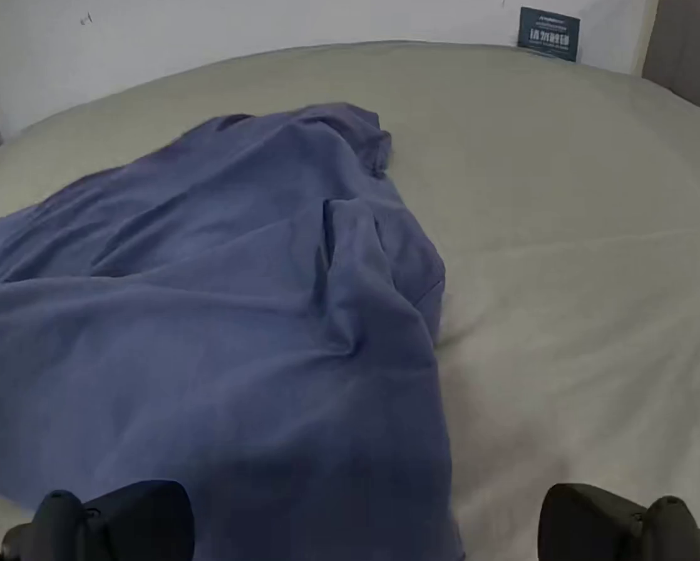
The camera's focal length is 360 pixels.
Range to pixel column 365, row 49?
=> 667 mm
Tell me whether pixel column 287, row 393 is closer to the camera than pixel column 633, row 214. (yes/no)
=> Yes
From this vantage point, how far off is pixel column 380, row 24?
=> 762 mm
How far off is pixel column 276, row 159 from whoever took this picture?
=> 246 mm
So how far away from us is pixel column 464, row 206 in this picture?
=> 240 mm
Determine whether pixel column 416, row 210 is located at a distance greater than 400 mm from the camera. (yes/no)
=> No
